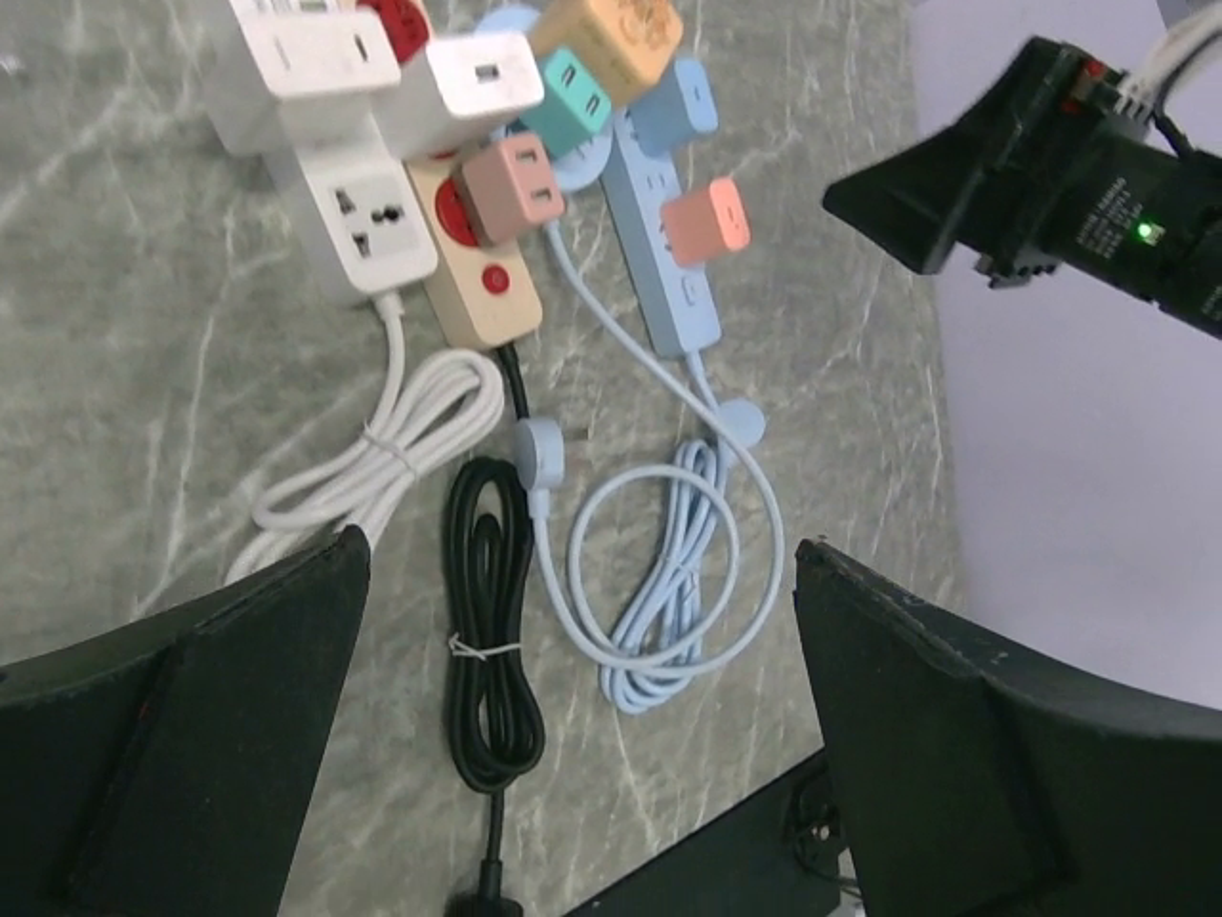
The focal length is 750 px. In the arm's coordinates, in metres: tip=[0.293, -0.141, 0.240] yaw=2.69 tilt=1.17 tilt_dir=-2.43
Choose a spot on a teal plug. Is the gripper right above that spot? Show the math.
Teal plug: at (575, 109)
Where the gripper would land: (231, 552)
Error right in the image ≈ 0.118 m
Error up in the image ≈ 0.216 m
Image right, in the arm's axes = (cos(yaw), sin(yaw)) = (cos(2.69), sin(2.69)) = (-0.900, 0.436)
Image up, in the arm's axes = (-sin(yaw), cos(yaw)) = (-0.436, -0.900)
Move = error right × image right + error up × image up = 0.118 × (-0.900, 0.436) + 0.216 × (-0.436, -0.900) = (-0.200, -0.143) m
Goal = tip + move = (0.293, -0.141) + (-0.200, -0.143) = (0.093, -0.284) m
Length of the move = √((-0.200)² + (-0.143)²) = 0.246 m
Lined up (within 0.02 m)? 0.246 ≥ 0.02, so no
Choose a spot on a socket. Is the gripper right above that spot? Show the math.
Socket: at (676, 113)
Where the gripper would land: (231, 552)
Error right in the image ≈ 0.203 m
Error up in the image ≈ 0.255 m
Image right, in the arm's axes = (cos(yaw), sin(yaw)) = (cos(2.69), sin(2.69)) = (-0.900, 0.436)
Image up, in the arm's axes = (-sin(yaw), cos(yaw)) = (-0.436, -0.900)
Move = error right × image right + error up × image up = 0.203 × (-0.900, 0.436) + 0.255 × (-0.436, -0.900) = (-0.294, -0.141) m
Goal = tip + move = (0.293, -0.141) + (-0.294, -0.141) = (-0.001, -0.282) m
Length of the move = √((-0.294)² + (-0.141)²) = 0.326 m
Lined up (within 0.02 m)? 0.326 ≥ 0.02, so no
